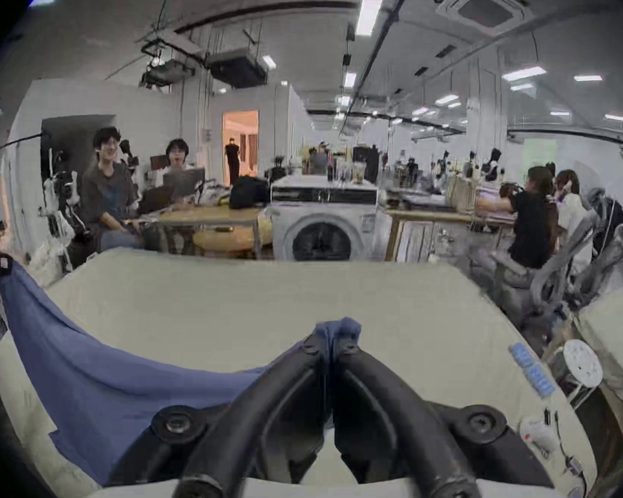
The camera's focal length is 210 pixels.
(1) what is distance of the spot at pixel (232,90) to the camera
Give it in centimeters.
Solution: I'd say 475.0 cm.
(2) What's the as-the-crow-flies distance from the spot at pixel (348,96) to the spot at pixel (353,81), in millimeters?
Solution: Estimated: 1372 mm.
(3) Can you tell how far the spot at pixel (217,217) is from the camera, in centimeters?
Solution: The depth is 99.2 cm.
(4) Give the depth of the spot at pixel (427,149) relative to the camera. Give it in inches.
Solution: 257.7 in from the camera.
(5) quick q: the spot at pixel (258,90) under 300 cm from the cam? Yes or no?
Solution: No
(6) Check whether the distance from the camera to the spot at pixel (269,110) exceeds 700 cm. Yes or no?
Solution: No
